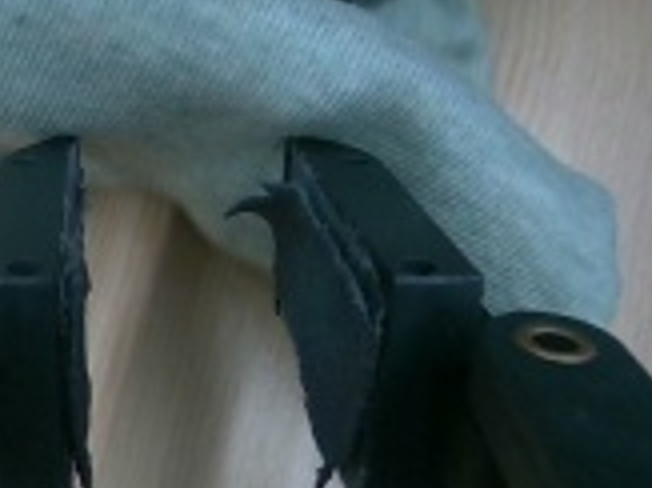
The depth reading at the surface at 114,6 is 3.1in.
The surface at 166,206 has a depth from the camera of 5.2in.
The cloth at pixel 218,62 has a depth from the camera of 3.2in.
